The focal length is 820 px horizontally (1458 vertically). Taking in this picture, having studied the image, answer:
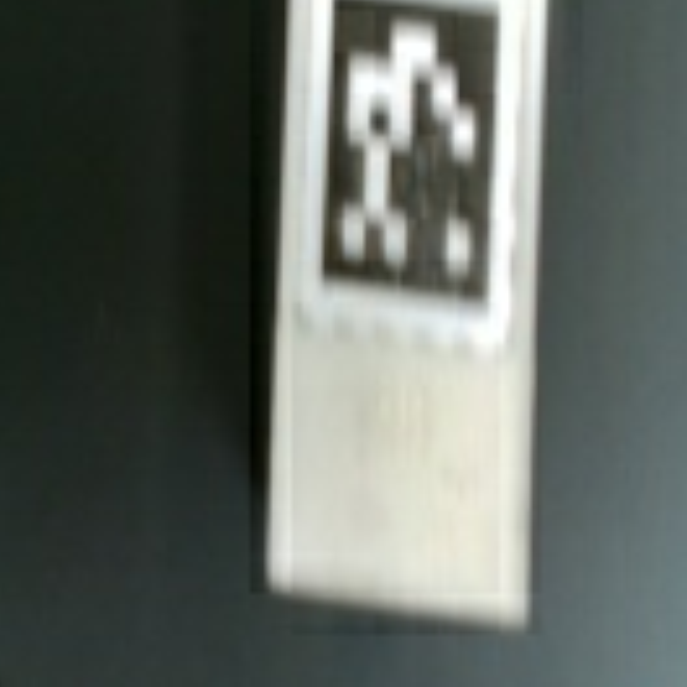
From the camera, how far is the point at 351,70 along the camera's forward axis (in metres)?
0.098

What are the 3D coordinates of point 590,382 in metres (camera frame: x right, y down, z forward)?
(0.038, 0.003, 0.128)

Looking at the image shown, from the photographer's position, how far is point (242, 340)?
4.98 inches

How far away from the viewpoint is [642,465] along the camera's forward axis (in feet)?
0.421

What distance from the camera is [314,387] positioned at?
9.8cm

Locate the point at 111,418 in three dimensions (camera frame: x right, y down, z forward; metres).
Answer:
(-0.036, 0.007, 0.126)

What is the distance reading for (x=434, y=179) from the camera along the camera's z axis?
0.322 feet

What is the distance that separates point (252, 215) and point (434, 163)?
38 mm

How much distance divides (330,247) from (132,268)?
42 mm

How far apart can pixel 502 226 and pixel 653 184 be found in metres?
0.042

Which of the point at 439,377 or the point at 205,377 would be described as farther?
the point at 205,377

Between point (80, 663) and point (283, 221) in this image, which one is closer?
point (283, 221)

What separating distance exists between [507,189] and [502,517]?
2.2 cm

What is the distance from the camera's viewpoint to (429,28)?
9.8 centimetres

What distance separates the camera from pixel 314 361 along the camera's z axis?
98mm

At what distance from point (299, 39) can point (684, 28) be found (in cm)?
6.5

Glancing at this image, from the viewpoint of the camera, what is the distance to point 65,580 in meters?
0.126

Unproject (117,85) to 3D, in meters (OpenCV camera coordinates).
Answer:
(-0.035, -0.023, 0.126)

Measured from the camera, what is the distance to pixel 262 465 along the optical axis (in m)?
0.127

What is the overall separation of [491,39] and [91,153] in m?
0.063

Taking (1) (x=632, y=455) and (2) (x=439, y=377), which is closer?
(2) (x=439, y=377)
